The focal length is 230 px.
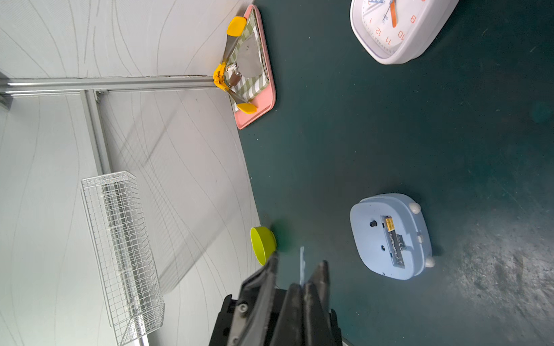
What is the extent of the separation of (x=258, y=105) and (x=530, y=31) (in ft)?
1.620

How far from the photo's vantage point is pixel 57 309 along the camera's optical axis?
0.620 meters

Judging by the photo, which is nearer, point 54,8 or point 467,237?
point 467,237

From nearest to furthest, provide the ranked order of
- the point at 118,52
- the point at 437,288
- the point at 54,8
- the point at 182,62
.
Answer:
the point at 437,288 → the point at 54,8 → the point at 118,52 → the point at 182,62

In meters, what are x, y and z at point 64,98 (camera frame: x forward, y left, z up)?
(0.669, 0.576, 0.191)

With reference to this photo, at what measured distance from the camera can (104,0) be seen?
0.461 metres

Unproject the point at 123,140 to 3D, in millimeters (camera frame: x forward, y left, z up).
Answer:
(710, 450, 92)

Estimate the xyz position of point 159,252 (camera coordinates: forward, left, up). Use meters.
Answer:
(0.708, 0.345, -0.220)

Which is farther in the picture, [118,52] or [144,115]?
[144,115]

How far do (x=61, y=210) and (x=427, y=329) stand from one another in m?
0.840

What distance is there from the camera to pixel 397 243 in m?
0.252

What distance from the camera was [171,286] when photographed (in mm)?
707

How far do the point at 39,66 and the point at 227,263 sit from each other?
68.1 cm

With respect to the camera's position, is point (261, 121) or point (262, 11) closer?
point (262, 11)

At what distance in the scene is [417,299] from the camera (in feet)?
0.926

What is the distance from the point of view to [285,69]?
458 mm

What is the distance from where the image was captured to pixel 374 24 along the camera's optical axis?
0.222 metres

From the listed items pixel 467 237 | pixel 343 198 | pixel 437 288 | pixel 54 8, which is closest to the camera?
pixel 467 237

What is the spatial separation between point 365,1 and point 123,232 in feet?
2.437

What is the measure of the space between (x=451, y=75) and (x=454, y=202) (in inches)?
4.67

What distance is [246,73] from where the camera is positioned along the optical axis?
1.859ft

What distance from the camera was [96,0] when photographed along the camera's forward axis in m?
0.457
